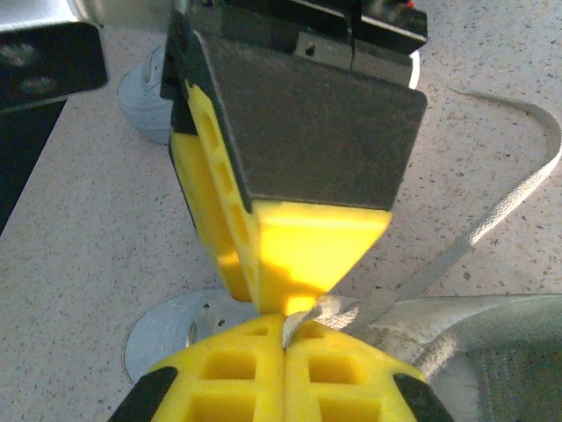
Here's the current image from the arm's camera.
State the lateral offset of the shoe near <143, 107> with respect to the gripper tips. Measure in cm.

Left 13.0 cm

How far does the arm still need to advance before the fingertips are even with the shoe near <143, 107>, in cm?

Approx. 24.5 cm

